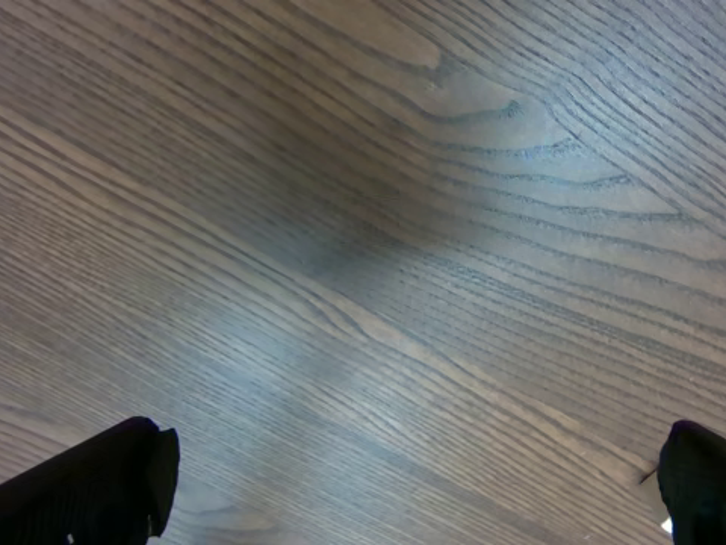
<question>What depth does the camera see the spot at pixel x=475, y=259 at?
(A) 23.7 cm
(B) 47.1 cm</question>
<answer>A</answer>
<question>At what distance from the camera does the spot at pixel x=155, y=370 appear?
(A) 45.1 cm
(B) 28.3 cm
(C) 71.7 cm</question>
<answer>B</answer>
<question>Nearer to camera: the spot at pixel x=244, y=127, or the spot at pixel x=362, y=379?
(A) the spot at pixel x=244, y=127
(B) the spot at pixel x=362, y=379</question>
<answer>A</answer>
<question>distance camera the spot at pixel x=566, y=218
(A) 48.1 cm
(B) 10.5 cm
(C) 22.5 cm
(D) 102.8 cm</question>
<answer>C</answer>
